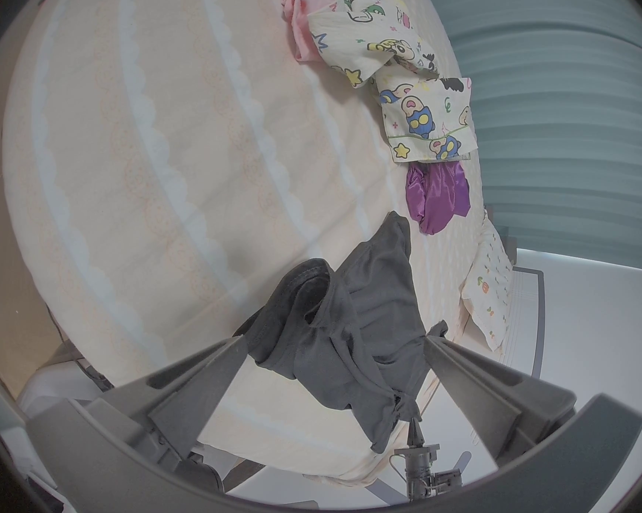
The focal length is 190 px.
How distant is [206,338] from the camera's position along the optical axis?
13.2cm

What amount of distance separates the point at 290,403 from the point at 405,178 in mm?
351

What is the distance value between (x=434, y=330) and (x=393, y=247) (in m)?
0.410

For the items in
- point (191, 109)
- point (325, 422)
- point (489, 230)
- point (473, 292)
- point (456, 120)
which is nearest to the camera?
point (191, 109)

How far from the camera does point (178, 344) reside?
0.119 meters

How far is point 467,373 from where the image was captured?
0.176 ft

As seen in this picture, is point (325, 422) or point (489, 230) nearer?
point (325, 422)

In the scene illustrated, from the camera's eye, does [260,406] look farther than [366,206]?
No

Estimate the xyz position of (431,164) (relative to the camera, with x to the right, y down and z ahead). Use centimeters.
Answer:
(18.1, -15.0, 26.5)

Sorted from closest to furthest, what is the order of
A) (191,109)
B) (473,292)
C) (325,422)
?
1. (191,109)
2. (325,422)
3. (473,292)

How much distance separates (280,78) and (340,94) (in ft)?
0.246

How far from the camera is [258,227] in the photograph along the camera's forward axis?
15.0cm

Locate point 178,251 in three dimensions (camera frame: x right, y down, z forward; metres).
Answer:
(-0.097, -0.003, 0.115)

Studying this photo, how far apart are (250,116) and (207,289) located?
0.137m

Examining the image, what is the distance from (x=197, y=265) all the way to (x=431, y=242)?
16.22 inches

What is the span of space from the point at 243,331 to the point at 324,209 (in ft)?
0.436

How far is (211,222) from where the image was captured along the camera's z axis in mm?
126

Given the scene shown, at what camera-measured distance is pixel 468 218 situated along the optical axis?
2.046ft

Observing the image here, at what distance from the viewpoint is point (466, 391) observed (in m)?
0.053

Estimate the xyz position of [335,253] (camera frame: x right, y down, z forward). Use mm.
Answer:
(16, -4, 207)

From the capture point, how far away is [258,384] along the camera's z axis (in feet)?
0.534

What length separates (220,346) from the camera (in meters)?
0.078

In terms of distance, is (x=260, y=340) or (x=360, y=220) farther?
(x=360, y=220)
